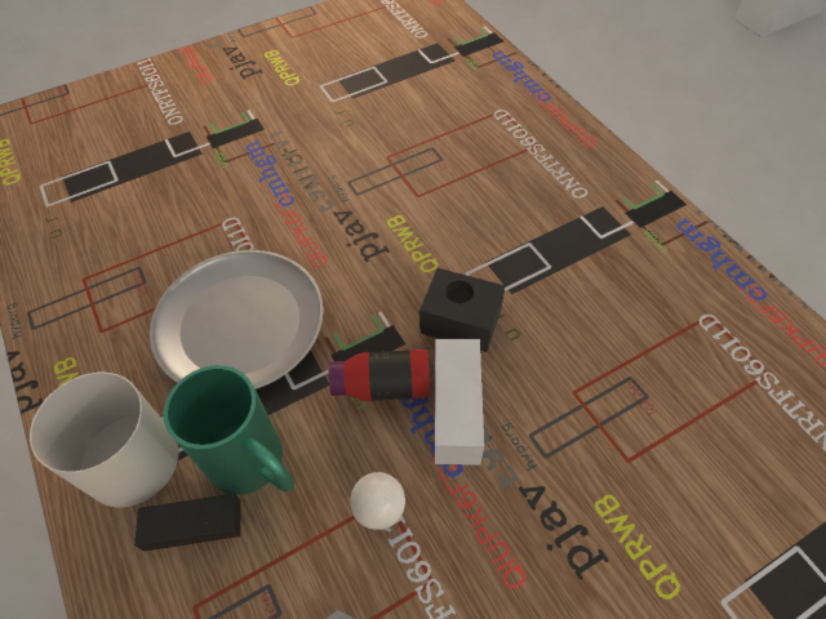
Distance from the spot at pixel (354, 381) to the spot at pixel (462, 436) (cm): 10
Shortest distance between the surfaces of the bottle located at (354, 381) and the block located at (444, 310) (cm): 3
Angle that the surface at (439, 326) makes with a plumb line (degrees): 0
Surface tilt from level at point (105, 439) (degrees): 1
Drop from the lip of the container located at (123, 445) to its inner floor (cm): 8
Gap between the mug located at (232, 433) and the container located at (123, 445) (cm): 2
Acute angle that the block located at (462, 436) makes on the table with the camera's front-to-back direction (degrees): 3
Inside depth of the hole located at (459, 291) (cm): 1
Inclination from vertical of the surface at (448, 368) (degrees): 90
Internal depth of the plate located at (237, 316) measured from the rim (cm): 1
